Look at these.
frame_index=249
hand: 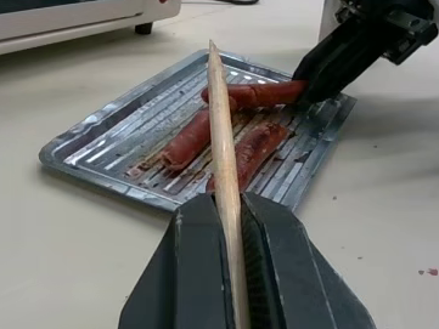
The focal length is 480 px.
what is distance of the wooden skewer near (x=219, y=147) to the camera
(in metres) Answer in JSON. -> {"result_m": 0.118}
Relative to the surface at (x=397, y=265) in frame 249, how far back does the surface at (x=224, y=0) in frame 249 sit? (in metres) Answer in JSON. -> {"result_m": 0.431}
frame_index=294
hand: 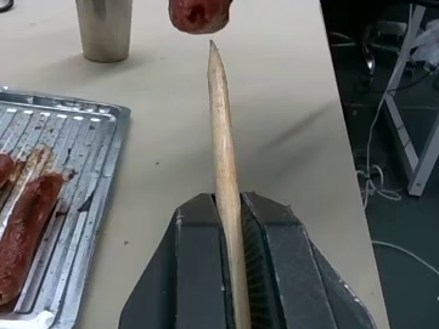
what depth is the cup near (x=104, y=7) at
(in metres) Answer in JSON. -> {"result_m": 0.444}
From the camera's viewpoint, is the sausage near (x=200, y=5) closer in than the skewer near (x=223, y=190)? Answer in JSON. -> {"result": false}
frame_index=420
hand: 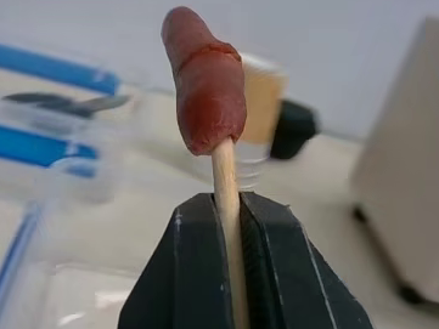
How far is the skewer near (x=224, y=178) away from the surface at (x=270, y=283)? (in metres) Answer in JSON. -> {"result_m": 0.031}
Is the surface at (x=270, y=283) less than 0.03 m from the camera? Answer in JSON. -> {"result": false}
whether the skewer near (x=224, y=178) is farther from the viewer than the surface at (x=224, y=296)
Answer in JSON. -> {"result": true}
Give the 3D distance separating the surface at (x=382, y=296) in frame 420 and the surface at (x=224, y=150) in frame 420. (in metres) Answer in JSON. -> {"result_m": 0.247}
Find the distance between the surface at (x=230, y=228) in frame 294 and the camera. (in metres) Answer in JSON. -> {"result_m": 0.088}
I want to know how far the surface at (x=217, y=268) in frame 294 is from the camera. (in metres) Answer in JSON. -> {"result_m": 0.069}
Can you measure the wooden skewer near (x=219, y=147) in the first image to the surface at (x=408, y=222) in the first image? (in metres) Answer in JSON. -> {"result_m": 0.163}
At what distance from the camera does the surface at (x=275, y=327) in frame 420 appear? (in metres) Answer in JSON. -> {"result_m": 0.062}
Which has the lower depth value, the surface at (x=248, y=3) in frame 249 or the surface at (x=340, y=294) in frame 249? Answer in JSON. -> {"result": "surface at (x=340, y=294) in frame 249"}
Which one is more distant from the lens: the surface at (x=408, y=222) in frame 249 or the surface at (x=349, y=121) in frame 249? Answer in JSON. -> {"result": "surface at (x=349, y=121) in frame 249"}
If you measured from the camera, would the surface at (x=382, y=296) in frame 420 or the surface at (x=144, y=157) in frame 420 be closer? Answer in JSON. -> {"result": "surface at (x=382, y=296) in frame 420"}
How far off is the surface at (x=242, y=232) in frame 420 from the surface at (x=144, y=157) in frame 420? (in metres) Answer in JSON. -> {"result_m": 0.335}
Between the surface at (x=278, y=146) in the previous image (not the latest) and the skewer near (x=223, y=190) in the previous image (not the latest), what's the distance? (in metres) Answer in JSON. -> {"result_m": 0.259}
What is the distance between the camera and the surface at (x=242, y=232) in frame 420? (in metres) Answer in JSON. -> {"result_m": 0.084}
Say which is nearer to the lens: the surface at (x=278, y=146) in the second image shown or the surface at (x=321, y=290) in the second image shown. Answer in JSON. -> {"result": "surface at (x=321, y=290) in the second image shown"}
